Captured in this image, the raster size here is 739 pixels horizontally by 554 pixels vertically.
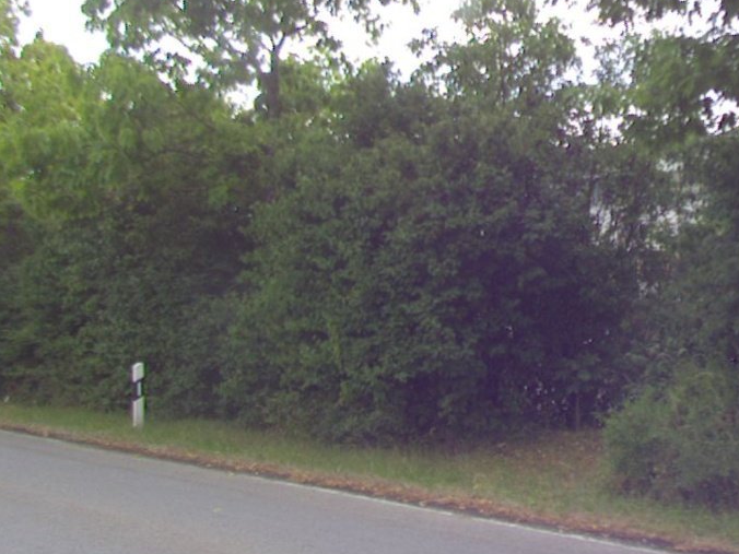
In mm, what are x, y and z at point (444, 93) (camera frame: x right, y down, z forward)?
(1202, -2795, 17112)

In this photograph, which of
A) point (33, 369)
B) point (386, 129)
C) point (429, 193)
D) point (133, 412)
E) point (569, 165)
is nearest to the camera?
point (429, 193)

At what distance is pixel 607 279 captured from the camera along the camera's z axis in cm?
1409

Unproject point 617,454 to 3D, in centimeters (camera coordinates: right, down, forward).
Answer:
(264, 184, 1138)

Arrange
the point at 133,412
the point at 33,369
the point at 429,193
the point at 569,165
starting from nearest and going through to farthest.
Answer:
1. the point at 429,193
2. the point at 569,165
3. the point at 133,412
4. the point at 33,369

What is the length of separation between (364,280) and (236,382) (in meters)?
2.93

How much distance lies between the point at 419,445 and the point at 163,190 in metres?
5.66

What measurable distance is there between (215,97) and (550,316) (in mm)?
6865

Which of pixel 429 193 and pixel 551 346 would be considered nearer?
pixel 429 193

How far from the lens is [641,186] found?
559 inches

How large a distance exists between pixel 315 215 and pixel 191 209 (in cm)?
291

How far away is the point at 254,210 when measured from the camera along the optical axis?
53.7 ft

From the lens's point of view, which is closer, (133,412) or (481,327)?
(481,327)

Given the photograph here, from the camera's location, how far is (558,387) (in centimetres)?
1322

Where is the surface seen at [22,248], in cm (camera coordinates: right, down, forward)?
(-681, -55, 2323)

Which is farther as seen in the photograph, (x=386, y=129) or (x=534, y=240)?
(x=386, y=129)

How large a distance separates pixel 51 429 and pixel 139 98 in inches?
197

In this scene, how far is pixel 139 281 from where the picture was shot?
17.1m

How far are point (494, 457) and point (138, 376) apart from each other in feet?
21.6

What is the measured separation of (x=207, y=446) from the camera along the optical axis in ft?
47.6

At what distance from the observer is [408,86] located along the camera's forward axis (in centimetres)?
1492

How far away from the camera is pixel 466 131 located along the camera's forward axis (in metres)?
12.7

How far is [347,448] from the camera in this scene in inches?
539
